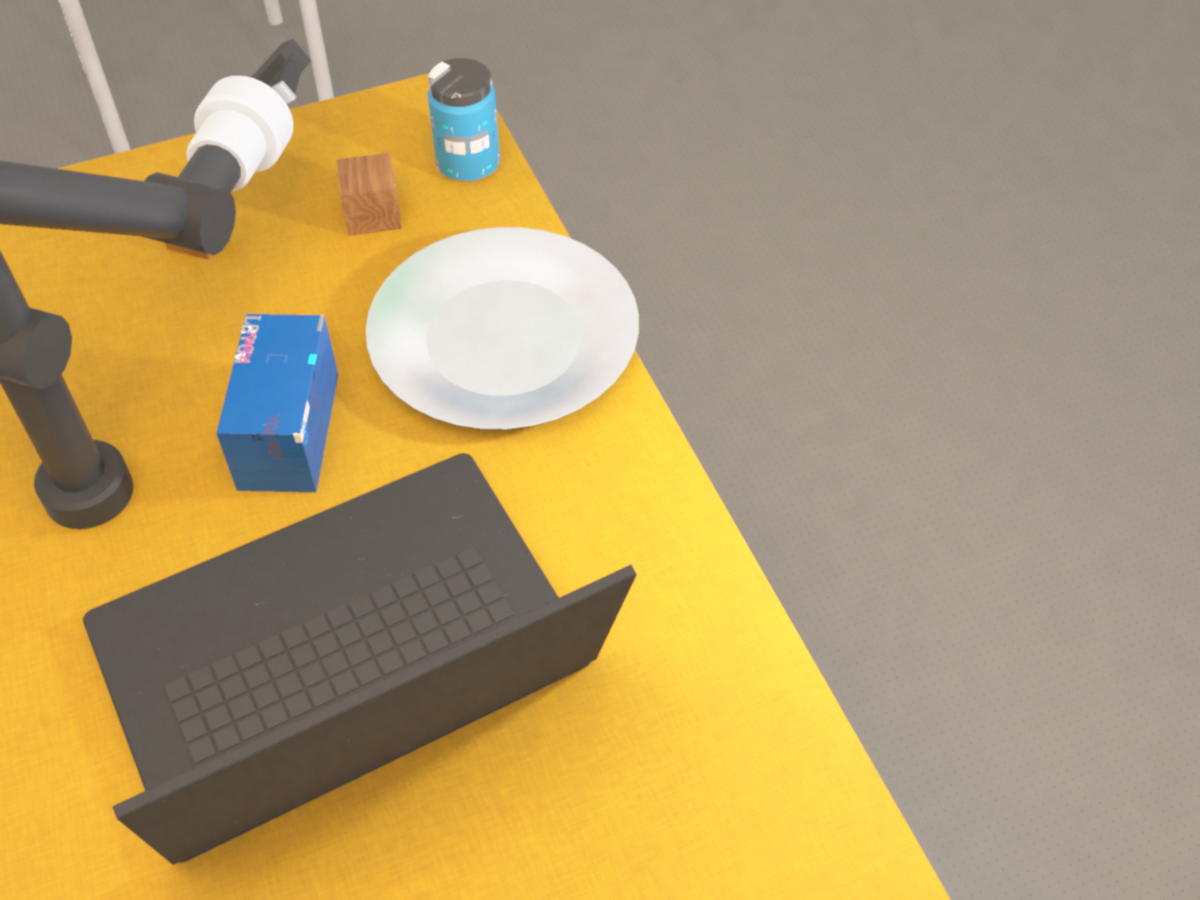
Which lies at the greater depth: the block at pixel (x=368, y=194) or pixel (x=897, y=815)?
the block at pixel (x=368, y=194)
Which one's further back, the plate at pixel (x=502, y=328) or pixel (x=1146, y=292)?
pixel (x=1146, y=292)
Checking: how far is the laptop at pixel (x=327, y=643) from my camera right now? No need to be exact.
~1086mm
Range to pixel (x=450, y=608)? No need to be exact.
~1105mm
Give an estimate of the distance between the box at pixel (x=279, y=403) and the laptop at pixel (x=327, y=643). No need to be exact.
~205mm
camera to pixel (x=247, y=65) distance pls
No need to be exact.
~2776mm
